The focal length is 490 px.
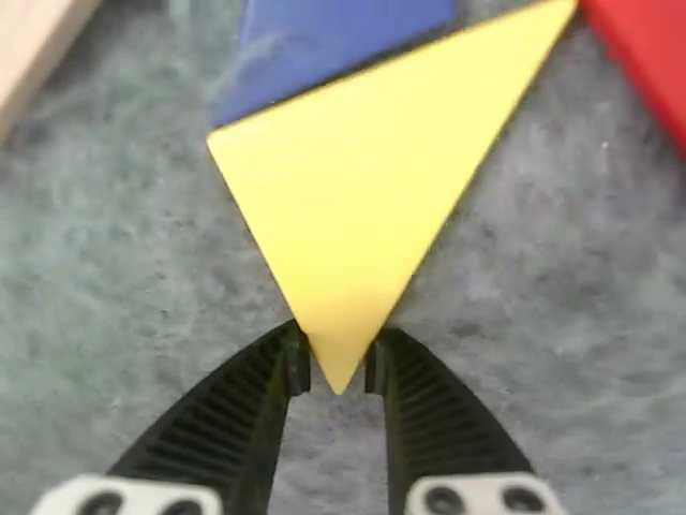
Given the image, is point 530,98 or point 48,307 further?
point 48,307

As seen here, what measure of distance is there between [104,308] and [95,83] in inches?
2.08

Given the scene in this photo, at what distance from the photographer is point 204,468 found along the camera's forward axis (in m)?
0.08

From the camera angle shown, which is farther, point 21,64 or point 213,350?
point 213,350

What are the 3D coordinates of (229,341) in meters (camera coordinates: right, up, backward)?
(-0.027, -0.023, -0.123)

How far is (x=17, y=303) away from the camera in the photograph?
11.9cm

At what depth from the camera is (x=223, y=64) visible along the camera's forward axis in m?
0.10

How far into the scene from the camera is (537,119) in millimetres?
98

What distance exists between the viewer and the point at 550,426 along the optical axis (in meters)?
0.13

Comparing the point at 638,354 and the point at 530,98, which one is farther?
the point at 638,354

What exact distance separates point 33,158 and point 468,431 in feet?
0.34

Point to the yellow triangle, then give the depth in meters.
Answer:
(364,193), 0.098 meters

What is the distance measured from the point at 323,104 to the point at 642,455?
13.3cm

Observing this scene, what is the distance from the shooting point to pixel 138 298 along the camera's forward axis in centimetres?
11.7

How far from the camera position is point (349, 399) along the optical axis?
131mm

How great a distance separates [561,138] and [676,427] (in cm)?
9.2

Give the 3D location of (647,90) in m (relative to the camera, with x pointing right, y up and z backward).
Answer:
(0.060, 0.031, -0.094)

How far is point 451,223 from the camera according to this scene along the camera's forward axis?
108 mm

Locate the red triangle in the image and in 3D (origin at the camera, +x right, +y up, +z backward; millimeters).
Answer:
(643, 55), at (56, 36, -89)
